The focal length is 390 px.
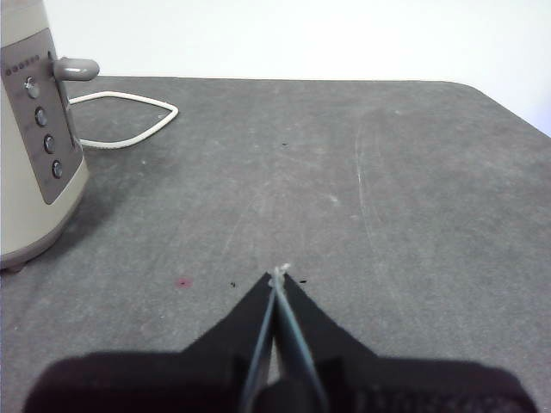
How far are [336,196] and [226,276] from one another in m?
0.154

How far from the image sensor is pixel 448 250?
1.092ft

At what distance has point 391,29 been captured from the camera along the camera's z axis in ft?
2.236

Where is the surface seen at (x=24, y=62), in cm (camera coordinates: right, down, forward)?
(-16.9, -9.4, 25.4)

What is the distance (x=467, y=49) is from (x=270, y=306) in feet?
2.479

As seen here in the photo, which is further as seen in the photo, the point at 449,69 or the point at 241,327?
the point at 449,69

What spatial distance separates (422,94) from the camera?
68.5 cm

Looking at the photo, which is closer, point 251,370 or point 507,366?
point 251,370

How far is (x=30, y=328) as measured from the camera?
9.82 inches

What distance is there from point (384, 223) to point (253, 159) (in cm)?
17.6

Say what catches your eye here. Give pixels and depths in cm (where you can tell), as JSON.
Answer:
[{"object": "toaster", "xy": [34, 145], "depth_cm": 26.6}, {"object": "button", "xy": [40, 117], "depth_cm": 27.4}, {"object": "white power cord", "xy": [142, 136]}]

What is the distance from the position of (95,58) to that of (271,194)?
49.4 cm

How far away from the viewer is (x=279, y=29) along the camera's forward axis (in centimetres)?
67.2

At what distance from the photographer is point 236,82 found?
700mm

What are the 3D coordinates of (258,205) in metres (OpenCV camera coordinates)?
(-0.023, 0.000, 0.379)

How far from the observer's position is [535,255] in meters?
0.332

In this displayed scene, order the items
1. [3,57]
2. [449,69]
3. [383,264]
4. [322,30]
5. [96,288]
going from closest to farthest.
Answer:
[3,57]
[96,288]
[383,264]
[322,30]
[449,69]

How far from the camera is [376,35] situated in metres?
0.686
